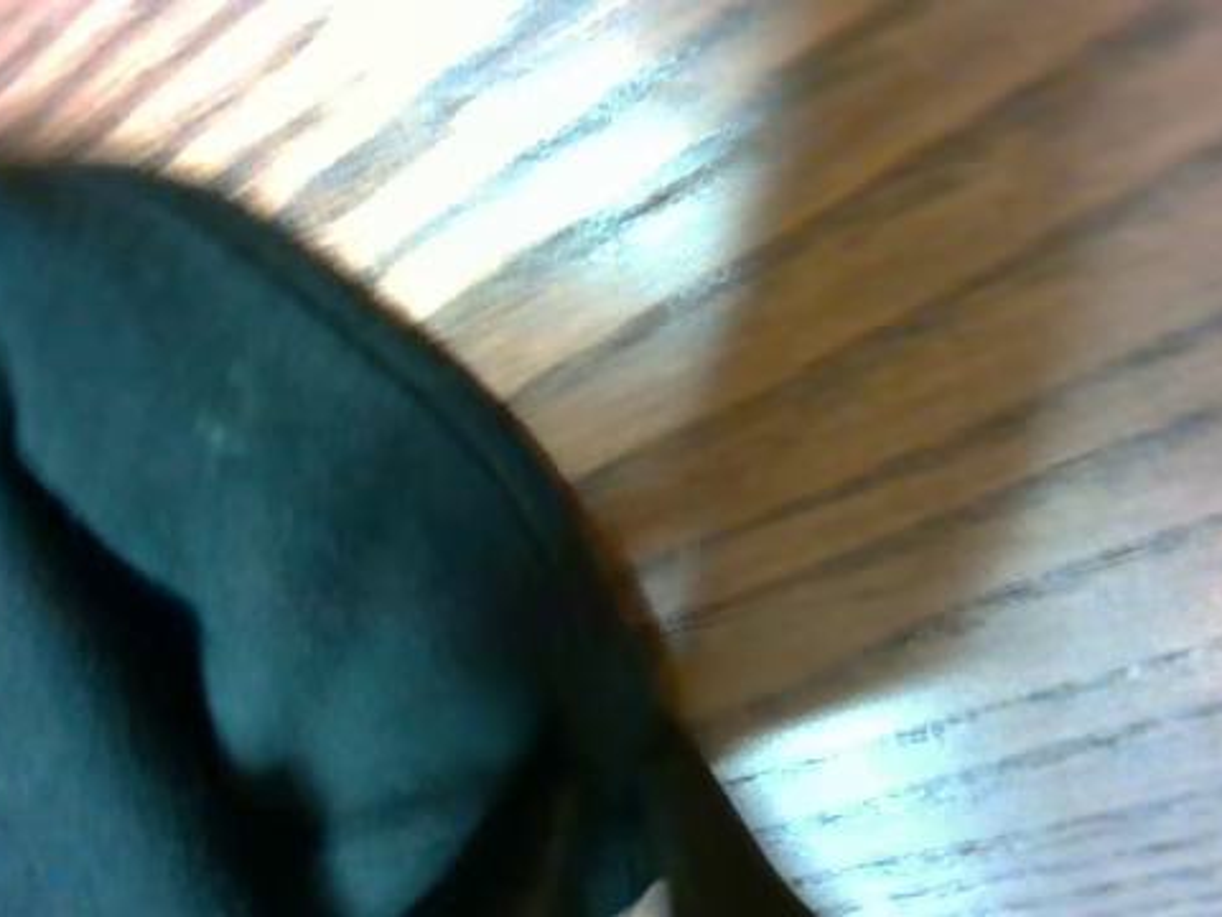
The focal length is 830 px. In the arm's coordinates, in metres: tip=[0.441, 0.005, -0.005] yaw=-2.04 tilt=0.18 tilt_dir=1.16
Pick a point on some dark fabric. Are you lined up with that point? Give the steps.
Dark fabric: pixel (225, 658)
Where the gripper would land: (609, 758)
Gap right in the image: about -0.044 m
Gap up in the image: about 0.011 m
Image right, in the arm's axes = (cos(yaw), sin(yaw)) = (cos(-2.04), sin(-2.04)) = (-0.452, -0.892)
Image up, in the arm's axes = (-sin(yaw), cos(yaw)) = (0.892, -0.452)
Move = gap right * image right + gap up * image up = -0.044 * (-0.452, -0.892) + 0.011 * (0.892, -0.452) = (0.030, 0.034) m
New position = tip + move = (0.441, 0.005) + (0.030, 0.034) = (0.471, 0.039) m
Distance to move = sqrt(0.030^2 + 0.034^2) = 0.045 m
Lined up (within 0.02 m)? 0.045 >= 0.02, so no
